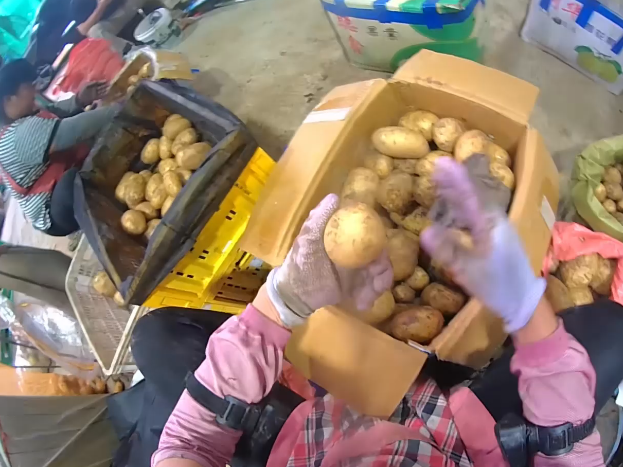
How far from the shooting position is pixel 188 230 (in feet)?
1.921

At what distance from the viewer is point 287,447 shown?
0.387 metres

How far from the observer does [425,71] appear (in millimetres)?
547

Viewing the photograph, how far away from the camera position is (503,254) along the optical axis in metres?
0.234

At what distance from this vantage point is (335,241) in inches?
11.13

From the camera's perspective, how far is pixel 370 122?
2.010ft

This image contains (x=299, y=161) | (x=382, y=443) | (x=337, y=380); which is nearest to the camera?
(x=382, y=443)

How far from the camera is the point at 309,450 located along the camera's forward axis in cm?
38.6

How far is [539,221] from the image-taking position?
0.431m

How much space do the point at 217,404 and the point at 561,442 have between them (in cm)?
37.4

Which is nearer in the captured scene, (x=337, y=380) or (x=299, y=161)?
(x=337, y=380)

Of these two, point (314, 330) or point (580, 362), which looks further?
point (314, 330)

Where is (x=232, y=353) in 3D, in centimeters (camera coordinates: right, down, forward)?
(-9.2, 13.1, 33.0)

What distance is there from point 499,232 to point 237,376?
0.304 m

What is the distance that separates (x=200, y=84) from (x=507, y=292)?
1.614m

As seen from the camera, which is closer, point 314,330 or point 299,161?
point 314,330

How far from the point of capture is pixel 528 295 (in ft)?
0.747

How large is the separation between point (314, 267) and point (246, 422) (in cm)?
20.8

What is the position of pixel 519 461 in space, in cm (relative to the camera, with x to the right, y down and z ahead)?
(22.1, 24.3, 21.8)

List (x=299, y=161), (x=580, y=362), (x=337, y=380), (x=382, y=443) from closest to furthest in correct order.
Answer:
(x=580, y=362) → (x=382, y=443) → (x=337, y=380) → (x=299, y=161)

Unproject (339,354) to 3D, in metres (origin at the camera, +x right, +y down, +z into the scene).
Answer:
(0.040, 0.184, 0.457)

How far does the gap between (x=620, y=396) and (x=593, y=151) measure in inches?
22.44

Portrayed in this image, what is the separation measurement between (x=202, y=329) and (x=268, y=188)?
1.029 feet
